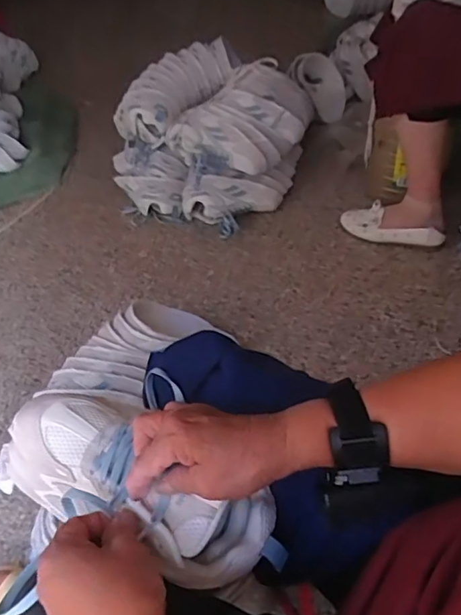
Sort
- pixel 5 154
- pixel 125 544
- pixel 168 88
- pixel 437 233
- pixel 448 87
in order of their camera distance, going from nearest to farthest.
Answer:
pixel 125 544 → pixel 448 87 → pixel 437 233 → pixel 168 88 → pixel 5 154

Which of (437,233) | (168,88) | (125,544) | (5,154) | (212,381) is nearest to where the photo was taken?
(125,544)

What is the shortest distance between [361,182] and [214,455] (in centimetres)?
110.4

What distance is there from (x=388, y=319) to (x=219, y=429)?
2.685 feet

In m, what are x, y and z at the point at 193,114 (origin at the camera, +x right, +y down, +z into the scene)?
(-0.086, -0.442, 1.273)

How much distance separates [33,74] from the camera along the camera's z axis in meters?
1.998

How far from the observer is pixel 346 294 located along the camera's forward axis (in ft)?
3.759

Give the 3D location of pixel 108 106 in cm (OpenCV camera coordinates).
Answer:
(-39.4, -64.2, 177.4)

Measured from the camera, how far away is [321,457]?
0.339 meters

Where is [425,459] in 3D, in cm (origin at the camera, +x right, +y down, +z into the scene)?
(12.8, 10.0, 33.7)

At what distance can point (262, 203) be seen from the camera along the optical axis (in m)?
1.331

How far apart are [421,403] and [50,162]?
1.464m

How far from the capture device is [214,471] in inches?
13.19

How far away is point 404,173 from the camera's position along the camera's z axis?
1.207 metres

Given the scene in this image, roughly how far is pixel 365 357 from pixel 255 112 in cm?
62.5

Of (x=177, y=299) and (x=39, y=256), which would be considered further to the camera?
(x=39, y=256)

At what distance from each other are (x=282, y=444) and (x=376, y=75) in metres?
0.931

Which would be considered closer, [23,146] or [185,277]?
[185,277]

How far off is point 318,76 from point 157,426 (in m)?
1.467

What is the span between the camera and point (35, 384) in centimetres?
105.5

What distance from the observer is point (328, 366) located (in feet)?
3.363

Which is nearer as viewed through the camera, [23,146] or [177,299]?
[177,299]

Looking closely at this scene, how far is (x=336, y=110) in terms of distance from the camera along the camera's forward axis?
1.567m
